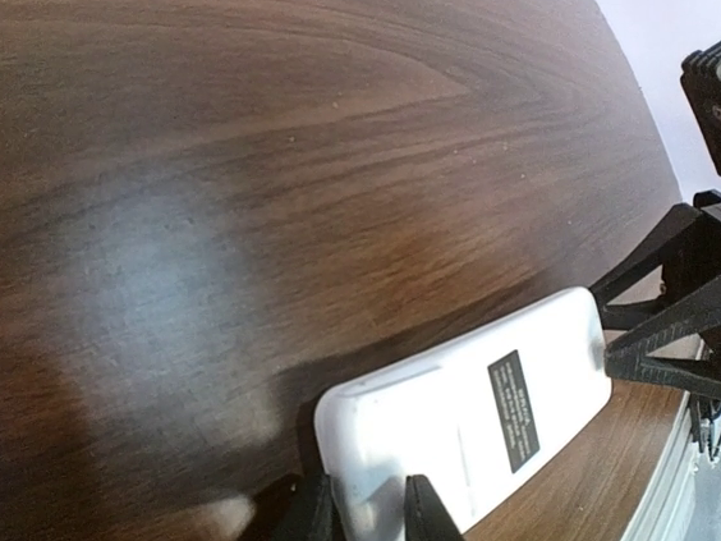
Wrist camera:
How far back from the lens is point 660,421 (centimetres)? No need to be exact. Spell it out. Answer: Twenty-six centimetres.
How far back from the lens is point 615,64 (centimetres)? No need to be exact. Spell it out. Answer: Forty-one centimetres.
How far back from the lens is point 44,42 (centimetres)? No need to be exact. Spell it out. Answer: Eight centimetres.
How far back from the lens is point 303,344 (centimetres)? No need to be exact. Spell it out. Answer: Eleven centimetres.
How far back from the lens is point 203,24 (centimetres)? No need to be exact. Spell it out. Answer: Eleven centimetres.
